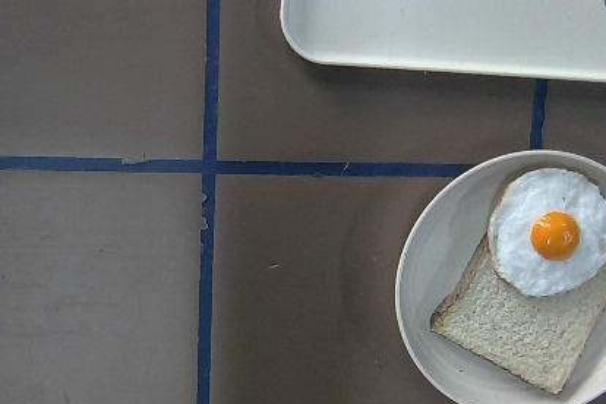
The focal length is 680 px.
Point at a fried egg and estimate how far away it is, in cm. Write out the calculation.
Location: (552, 226)
Edges: (531, 171), (569, 288)
Apparent span = √((569 - 531)² + (288 - 171)²) = 123 px
Real span ≈ 9.0 cm
Depth = focal length · real span / apparent span = 680 · 9.0 / 123 = 49.8 cm
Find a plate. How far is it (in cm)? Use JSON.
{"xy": [448, 230], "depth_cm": 50.1}
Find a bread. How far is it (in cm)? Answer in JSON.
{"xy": [532, 335], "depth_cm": 50.0}
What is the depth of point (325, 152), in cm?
49.7
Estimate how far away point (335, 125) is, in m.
0.494
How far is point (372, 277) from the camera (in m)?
0.511
